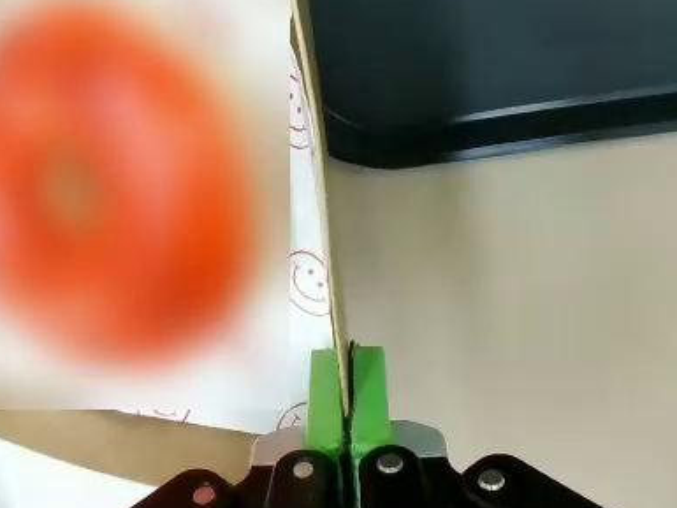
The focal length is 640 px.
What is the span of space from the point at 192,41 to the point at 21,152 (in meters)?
0.05

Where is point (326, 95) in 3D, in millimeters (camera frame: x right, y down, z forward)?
(-5, -69, 275)

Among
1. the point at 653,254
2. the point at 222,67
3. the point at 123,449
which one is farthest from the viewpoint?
the point at 653,254

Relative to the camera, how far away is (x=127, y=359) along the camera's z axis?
148 mm

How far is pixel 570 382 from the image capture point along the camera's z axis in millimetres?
281

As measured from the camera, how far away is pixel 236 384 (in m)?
0.15

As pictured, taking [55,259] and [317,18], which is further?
[317,18]

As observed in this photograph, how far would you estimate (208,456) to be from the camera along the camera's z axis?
0.16m

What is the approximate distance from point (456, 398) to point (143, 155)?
21.3 cm

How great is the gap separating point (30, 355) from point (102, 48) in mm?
81

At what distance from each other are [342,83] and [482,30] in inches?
2.57

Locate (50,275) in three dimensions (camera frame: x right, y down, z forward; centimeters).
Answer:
(-7.1, 0.6, 14.6)

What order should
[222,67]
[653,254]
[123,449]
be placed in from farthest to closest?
[653,254], [123,449], [222,67]

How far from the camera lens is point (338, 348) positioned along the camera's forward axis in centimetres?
13.2

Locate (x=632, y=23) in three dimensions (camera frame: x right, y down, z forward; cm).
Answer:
(12.0, -9.0, 22.7)

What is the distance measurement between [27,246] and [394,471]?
104 mm

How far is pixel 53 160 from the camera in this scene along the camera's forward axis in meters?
0.14

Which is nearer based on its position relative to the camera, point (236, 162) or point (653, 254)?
point (236, 162)

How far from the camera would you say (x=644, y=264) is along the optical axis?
10.04 inches

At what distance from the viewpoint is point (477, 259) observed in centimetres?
27.7

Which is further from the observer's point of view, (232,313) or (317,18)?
(317,18)

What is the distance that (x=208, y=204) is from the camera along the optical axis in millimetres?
136

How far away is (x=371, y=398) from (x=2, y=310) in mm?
99
